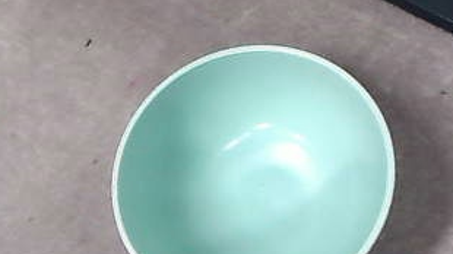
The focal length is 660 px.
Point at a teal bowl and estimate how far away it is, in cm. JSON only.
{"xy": [252, 181], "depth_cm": 33.3}
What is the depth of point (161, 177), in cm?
32.8
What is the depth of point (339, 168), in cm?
31.3
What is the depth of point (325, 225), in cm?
31.0
